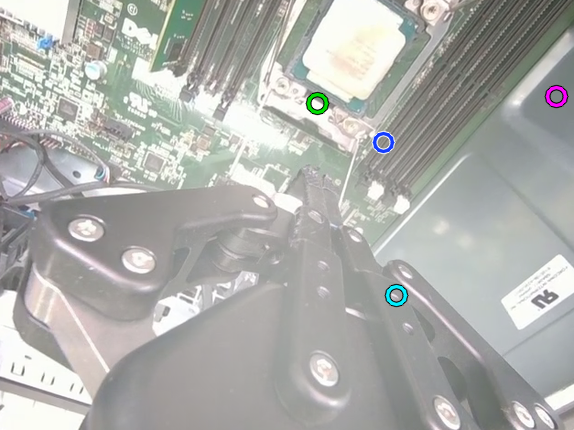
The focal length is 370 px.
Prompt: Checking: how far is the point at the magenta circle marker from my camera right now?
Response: The point at the magenta circle marker lies at roughly 0.181 metres from the camera.

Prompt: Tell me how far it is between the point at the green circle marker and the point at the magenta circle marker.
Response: The 3D distance between the point at the green circle marker and the point at the magenta circle marker comes to 0.121 metres.

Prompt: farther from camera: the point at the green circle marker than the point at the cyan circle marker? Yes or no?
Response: Yes.

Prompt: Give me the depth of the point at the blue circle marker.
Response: The distance from the camera to the point at the blue circle marker is 0.221 metres.

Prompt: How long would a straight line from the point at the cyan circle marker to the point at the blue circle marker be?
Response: A string stretched from the point at the cyan circle marker to the point at the blue circle marker would measure 0.143 metres.

